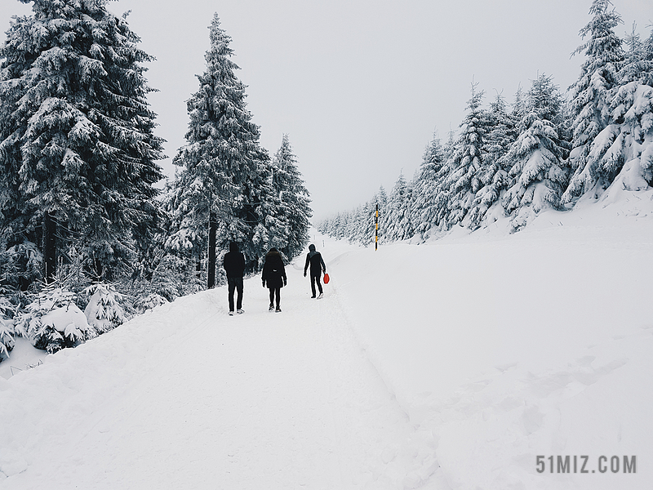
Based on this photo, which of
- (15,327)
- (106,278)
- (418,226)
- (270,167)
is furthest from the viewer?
(418,226)

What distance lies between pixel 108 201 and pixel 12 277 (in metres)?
3.60

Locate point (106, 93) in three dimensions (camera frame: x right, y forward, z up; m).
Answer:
(-7.32, 10.13, 5.04)

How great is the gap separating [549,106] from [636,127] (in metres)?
6.12

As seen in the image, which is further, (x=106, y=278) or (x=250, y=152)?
(x=250, y=152)

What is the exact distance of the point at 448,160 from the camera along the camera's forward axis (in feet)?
84.4

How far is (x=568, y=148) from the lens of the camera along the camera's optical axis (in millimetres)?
20875

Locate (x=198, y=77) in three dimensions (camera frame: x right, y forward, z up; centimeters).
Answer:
(-646, 1539, 844)

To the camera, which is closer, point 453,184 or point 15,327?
point 15,327

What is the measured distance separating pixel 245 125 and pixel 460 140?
17.6 metres

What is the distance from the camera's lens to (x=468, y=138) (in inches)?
951

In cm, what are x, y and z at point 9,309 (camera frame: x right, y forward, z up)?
(-810, 777, -164)

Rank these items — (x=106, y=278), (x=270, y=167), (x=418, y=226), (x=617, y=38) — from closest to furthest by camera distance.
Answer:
(x=106, y=278), (x=617, y=38), (x=270, y=167), (x=418, y=226)

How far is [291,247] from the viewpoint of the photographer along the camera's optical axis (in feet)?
94.8

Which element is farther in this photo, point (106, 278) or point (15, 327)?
point (106, 278)

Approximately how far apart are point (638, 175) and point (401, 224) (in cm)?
2614

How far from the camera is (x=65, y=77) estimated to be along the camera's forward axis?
9047 millimetres

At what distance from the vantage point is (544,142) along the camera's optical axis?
19.5 m

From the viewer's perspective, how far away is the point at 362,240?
63844mm

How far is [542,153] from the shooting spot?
18969mm

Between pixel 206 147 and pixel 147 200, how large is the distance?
4.67 meters

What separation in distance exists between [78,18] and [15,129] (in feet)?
13.1

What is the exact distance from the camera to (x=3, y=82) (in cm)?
911
